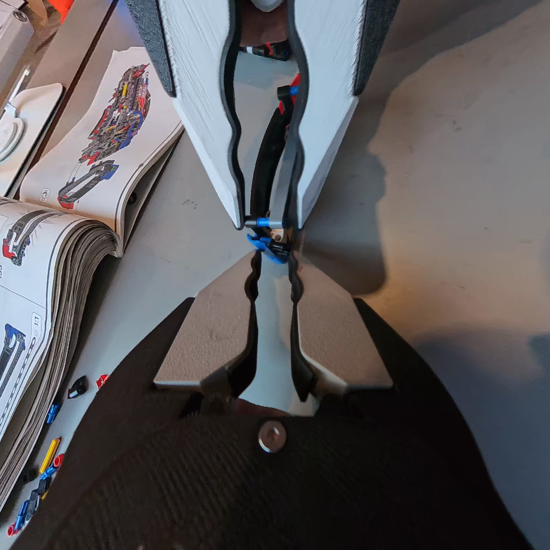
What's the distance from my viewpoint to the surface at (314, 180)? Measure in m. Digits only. 0.112
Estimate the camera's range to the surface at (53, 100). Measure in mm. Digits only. 363
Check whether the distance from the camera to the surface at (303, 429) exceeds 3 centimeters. yes
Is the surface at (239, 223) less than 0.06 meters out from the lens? no
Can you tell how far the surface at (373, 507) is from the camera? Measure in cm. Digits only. 4.1
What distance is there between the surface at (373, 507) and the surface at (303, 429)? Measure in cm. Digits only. 1.7
